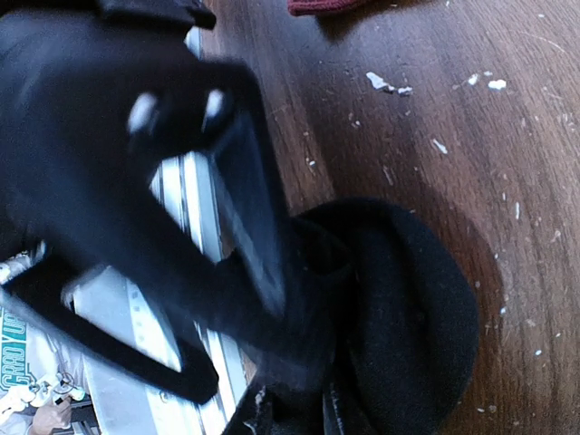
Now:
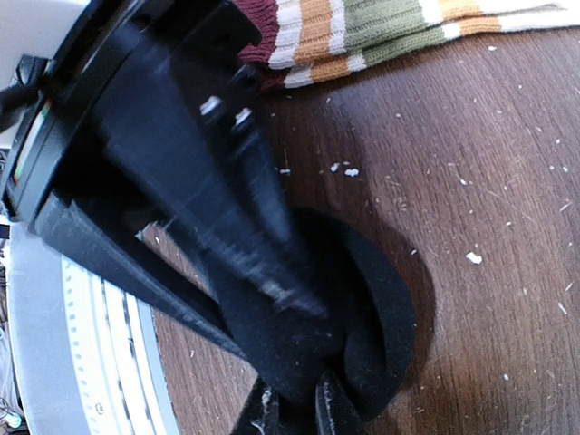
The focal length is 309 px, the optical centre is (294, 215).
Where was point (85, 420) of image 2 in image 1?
[149, 406]
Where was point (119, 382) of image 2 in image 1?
hidden
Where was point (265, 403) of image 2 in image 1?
on the gripper
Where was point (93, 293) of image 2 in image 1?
hidden
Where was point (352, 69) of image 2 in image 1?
out of view
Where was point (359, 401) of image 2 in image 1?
on the gripper
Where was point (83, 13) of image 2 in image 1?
out of view
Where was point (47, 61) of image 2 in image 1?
out of view
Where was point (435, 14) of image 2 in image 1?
out of view
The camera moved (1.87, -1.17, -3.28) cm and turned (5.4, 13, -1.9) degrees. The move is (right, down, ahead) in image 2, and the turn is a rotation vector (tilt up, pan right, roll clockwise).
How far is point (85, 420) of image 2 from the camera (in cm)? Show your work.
Match in image 1: (149, 406)
Lens distortion: too large to triangulate
Estimated depth ≈ 18.7 cm
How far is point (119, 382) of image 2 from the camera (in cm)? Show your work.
Match in image 1: hidden, so can't triangulate
Estimated depth ≈ 16.4 cm
